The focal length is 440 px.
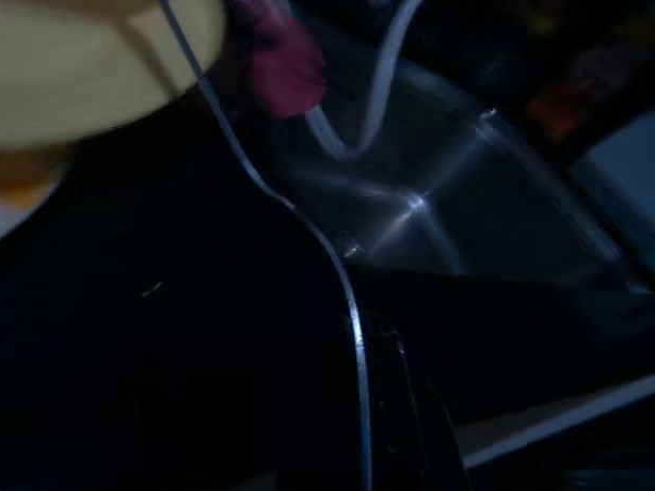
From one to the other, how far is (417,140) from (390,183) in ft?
0.27

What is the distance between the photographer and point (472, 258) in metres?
0.66

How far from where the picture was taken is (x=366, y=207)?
2.151ft

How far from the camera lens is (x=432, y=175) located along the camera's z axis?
0.70m

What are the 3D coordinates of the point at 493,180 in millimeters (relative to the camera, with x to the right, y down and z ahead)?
(249, -97, 650)

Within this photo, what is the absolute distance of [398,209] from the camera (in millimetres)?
698

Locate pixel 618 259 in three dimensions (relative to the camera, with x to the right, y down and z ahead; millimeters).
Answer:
(371, 18, 549)

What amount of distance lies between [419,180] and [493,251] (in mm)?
162

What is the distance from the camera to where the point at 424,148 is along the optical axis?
2.182 ft

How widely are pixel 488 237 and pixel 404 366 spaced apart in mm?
613

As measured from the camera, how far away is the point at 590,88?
2.213ft

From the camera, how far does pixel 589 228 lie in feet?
1.87

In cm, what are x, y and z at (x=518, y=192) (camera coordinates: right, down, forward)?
(27.7, -7.6, 62.6)

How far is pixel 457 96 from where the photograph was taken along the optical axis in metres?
0.64

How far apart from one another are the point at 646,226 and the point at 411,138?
0.42 m

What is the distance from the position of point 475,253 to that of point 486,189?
99 mm

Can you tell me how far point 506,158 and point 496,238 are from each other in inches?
4.70

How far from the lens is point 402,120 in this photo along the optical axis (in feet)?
2.02
